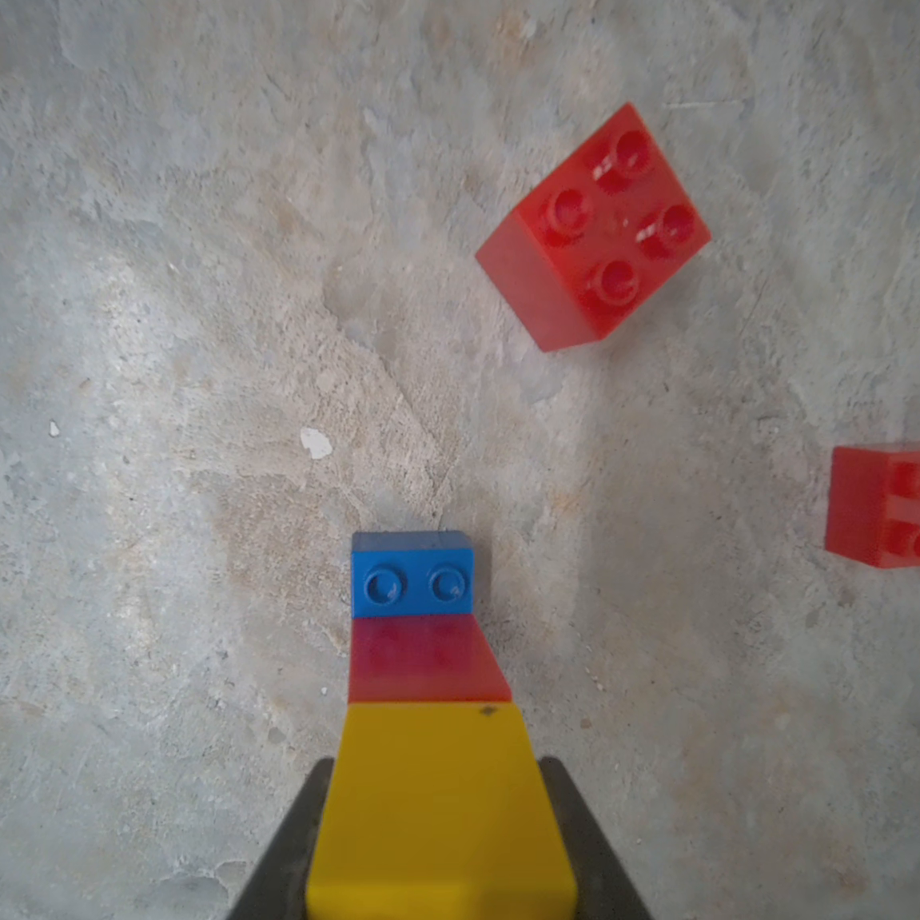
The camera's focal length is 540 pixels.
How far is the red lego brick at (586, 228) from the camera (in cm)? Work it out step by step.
Actual size ~ 2.8 cm
Opposite edges: (543, 181), (649, 295)
Size in the image = sqrt((649 - 543)**2 + (295 - 181)**2) = 156 px
Distance from the camera = focal length * actual size / size in the image = 540 * 2.8 / 156 = 9.7 cm
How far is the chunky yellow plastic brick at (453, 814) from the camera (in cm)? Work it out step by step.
Actual size ~ 3.1 cm
Opposite edges: (323, 814), (553, 814)
Size in the image = 553 - 323 = 230 px
Distance from the camera = focal length * actual size / size in the image = 540 * 3.1 / 230 = 7.3 cm
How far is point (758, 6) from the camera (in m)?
0.131
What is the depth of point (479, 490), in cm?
14.3
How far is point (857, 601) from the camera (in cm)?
16.3
